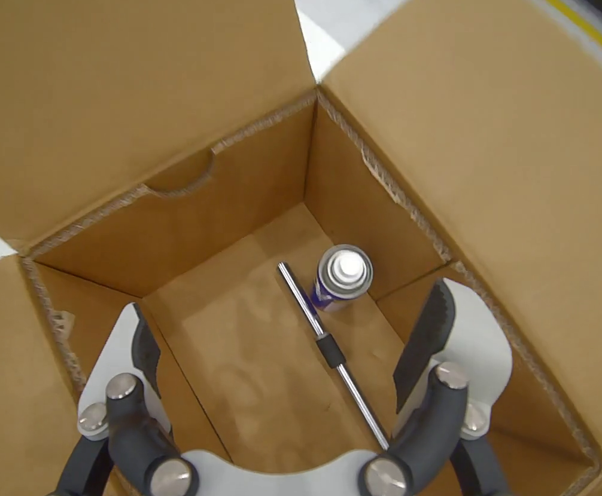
* **closer one (the spot at (489, 215), the spray can at (341, 279)):** spot at (489, 215)
* **the box at (189, 225) z distance from camera (meters):** 0.253
* **the metal rod at (331, 354) distance from viewpoint (meters):** 0.284
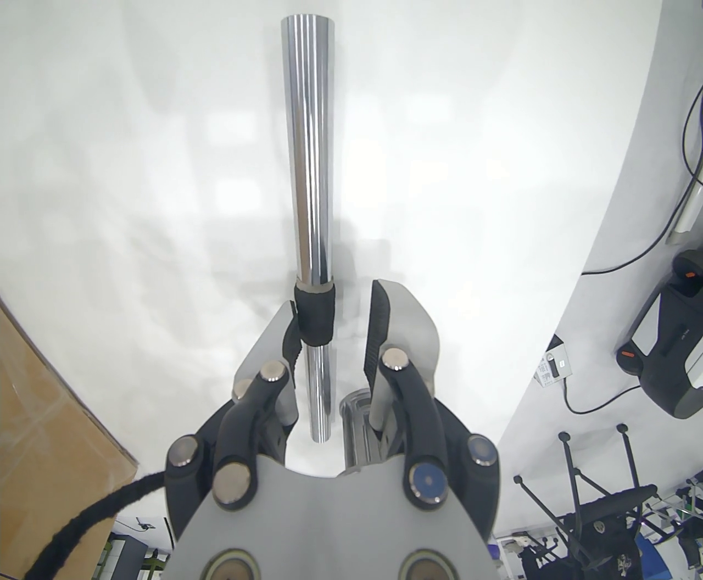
* **closer one (the spot at (319, 212), the spot at (306, 440)):** spot at (319, 212)
* **the chrome rod at (306, 163) z distance from camera (meters):** 0.087
* **the spot at (507, 400) distance from viewpoint (meters):** 0.207
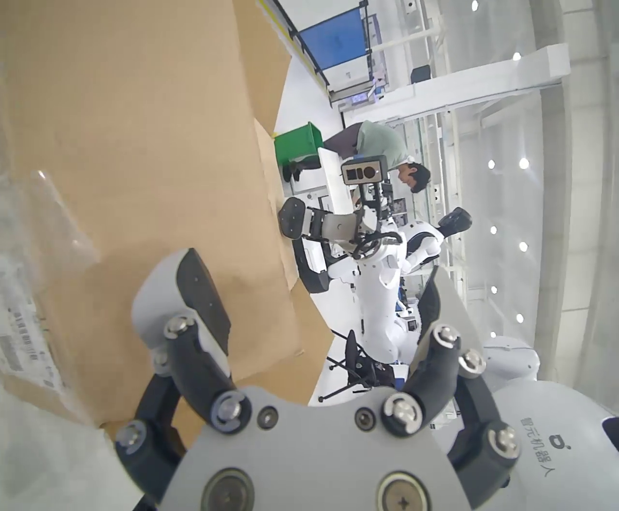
* **closer one (the spot at (343, 33), the spot at (474, 144)):** spot at (343, 33)
* **the spot at (280, 3) z distance from camera (meters):** 2.411
* **the spot at (452, 41) distance from viewpoint (meters):** 4.356
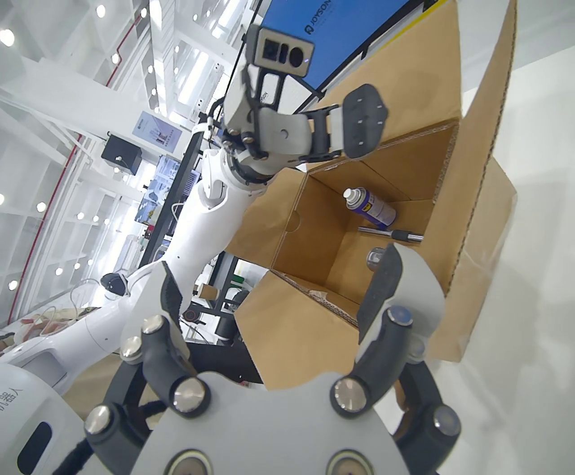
* **closer one (the blue-and-white spray can at (370, 206), the spot at (414, 137)):** spot at (414, 137)
* **the spot at (207, 214) z distance from camera (meters):** 0.324
* **the spot at (136, 352) distance from viewpoint (meters):** 0.072
